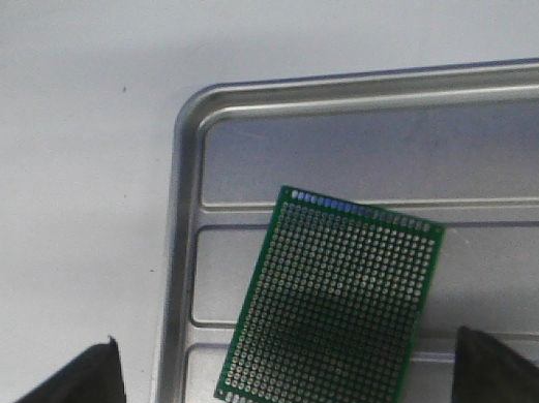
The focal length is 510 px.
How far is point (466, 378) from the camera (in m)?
0.109
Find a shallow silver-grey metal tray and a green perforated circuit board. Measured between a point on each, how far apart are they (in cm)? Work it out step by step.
Shallow silver-grey metal tray: at (183, 310), depth ~ 19.1 cm
Green perforated circuit board: at (331, 319), depth ~ 17.9 cm
Offset across the image ~ 5.4 cm
Depth offset = 19.1 - 17.9 = 1.2 cm
Straight-line distance = sqrt(offset across the image**2 + depth offset**2) = sqrt(5.4**2 + 1.2**2) = 5.5 cm
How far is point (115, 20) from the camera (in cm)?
23.2
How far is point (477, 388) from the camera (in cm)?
10.3
